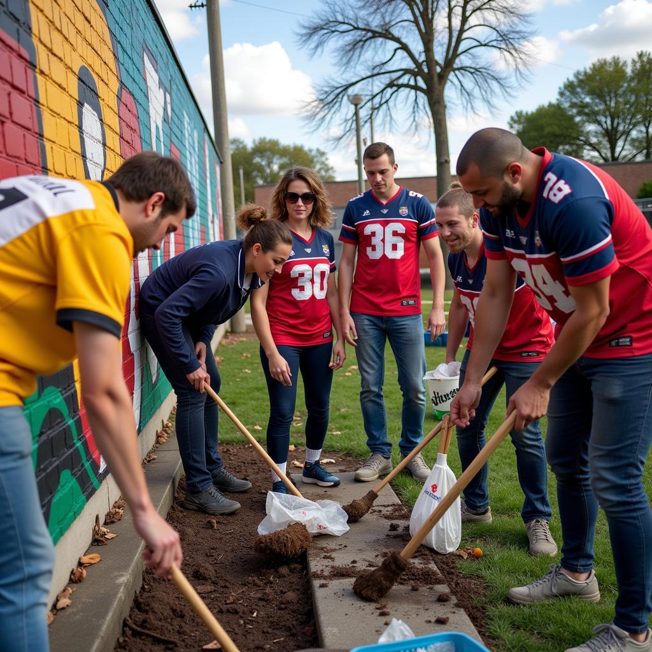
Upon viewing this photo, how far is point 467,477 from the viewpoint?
116 inches

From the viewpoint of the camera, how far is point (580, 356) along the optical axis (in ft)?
9.01

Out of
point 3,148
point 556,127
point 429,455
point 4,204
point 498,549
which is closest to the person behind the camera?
point 4,204

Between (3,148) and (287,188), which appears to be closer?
(3,148)

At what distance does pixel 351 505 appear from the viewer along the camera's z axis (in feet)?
13.5

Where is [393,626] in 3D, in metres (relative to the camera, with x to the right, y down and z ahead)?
(0.26, 1.15, 2.50)

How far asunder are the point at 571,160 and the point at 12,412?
7.18ft

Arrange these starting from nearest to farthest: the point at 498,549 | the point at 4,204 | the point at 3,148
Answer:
the point at 4,204 → the point at 3,148 → the point at 498,549

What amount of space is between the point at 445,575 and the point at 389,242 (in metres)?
2.51

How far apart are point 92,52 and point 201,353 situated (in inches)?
80.1

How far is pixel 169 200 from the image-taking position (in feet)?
6.74

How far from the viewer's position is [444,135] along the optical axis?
890 inches

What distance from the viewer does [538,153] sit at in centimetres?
277

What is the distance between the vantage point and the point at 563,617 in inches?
116

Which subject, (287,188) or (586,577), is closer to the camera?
(586,577)

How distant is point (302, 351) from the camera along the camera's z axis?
4621mm

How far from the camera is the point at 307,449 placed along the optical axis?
485 cm

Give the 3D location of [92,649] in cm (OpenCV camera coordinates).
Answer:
(-87, 120, 243)

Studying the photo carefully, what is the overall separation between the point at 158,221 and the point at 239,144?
249ft

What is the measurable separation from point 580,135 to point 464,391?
187 feet

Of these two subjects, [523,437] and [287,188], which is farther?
[287,188]

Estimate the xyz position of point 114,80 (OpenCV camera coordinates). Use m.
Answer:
(-1.51, -1.76, 4.67)

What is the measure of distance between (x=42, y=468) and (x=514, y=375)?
256cm
